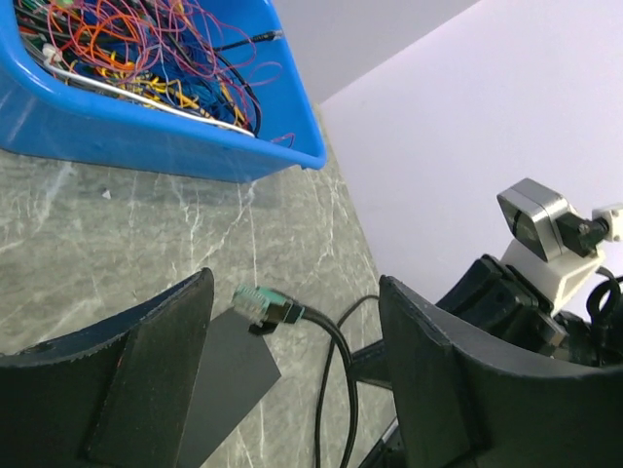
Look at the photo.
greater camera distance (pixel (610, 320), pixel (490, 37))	pixel (490, 37)
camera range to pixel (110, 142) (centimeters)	33.5
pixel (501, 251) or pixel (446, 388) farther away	pixel (501, 251)
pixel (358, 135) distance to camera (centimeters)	91.1
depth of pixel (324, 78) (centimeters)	85.9
